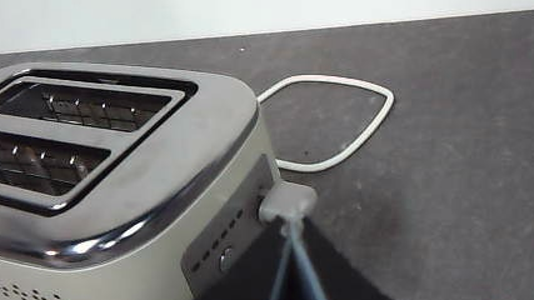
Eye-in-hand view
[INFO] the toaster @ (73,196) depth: 26.8 centimeters.
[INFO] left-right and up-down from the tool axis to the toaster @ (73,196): Left 10.7 centimeters and down 6.0 centimeters.
